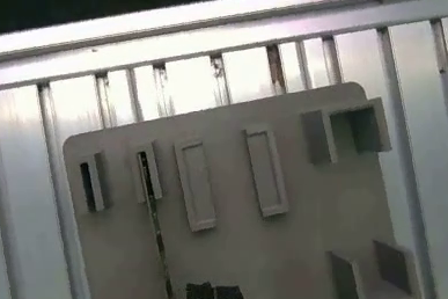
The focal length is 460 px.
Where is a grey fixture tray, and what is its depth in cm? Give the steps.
Location: (270, 189)
Edge pixels: (88, 279), (389, 220)
Size in the image = sqrt((389 - 88)^2 + (279 - 220)^2) = 307 px
Real size ≈ 20.5 cm
Depth = focal length * real size / size in the image = 460 * 20.5 / 307 = 30.7 cm
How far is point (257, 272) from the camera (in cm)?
30.4
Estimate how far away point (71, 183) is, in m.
0.30
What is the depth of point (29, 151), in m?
0.31
